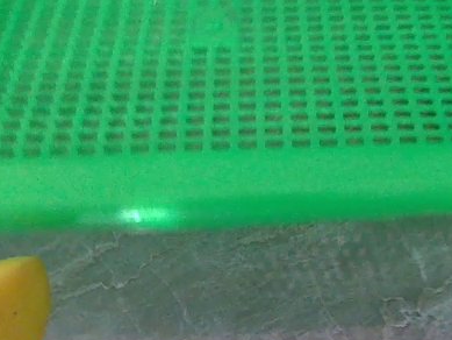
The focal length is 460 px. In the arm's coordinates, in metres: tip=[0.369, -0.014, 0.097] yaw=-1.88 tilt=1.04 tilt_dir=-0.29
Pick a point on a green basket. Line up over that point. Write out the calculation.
Green basket: at (165, 29)
Going straight down, the gripper lands at: (281, 332)
Gap right in the picture ~ -0.058 m
Gap up in the picture ~ 0.139 m
Picture right, in the arm's axes = (cos(yaw), sin(yaw)) = (cos(-1.88), sin(-1.88)) = (-0.304, -0.953)
Picture up, in the arm's axes = (-sin(yaw), cos(yaw)) = (0.953, -0.304)
Move = gap right * picture right + gap up * picture up = -0.058 * (-0.304, -0.953) + 0.139 * (0.953, -0.304) = (0.150, 0.013) m
Goal = tip + move = (0.369, -0.014) + (0.150, 0.013) = (0.519, -0.001) m
Length of the move = sqrt(0.150**2 + 0.013**2) = 0.151 m
Lined up before moving (within 0.02 m)? 0.151 >= 0.02, so no
